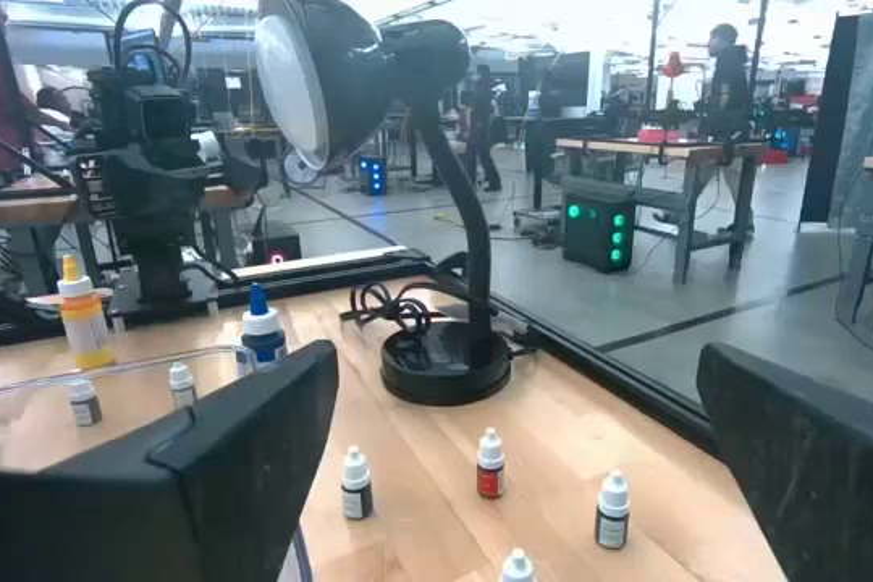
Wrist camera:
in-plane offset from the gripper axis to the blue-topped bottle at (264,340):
left: 7 inches; down: 5 inches
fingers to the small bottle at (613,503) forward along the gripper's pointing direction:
6 inches
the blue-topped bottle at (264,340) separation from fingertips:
14 inches
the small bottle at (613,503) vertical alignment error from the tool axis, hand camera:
down: 7 inches
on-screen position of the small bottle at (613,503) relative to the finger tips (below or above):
below
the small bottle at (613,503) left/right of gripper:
right
